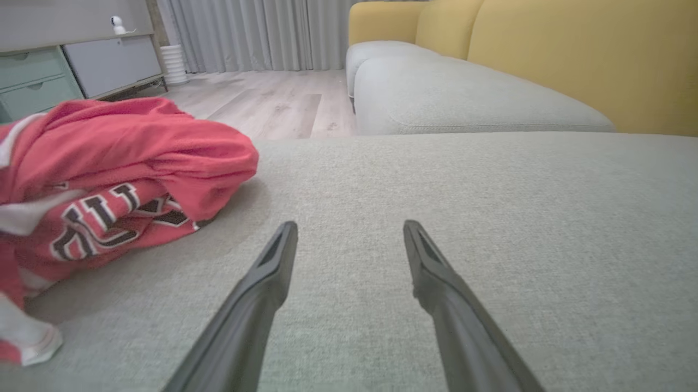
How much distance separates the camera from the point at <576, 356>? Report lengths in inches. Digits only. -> 5.3
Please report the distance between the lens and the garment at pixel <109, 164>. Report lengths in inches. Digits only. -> 6.7
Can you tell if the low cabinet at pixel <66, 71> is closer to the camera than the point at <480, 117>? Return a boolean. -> False
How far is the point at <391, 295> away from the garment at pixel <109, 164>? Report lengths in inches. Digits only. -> 8.0
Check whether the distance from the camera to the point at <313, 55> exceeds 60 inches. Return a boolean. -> True
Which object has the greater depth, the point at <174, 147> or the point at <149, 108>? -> point at <149, 108>
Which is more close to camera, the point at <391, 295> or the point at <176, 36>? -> point at <391, 295>
